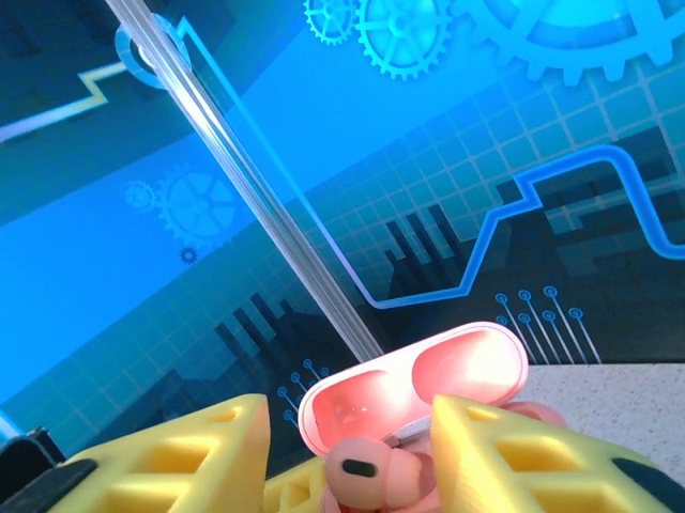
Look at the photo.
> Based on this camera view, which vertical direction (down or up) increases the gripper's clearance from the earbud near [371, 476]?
up
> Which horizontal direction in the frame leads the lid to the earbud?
left
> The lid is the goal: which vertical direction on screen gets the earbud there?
up
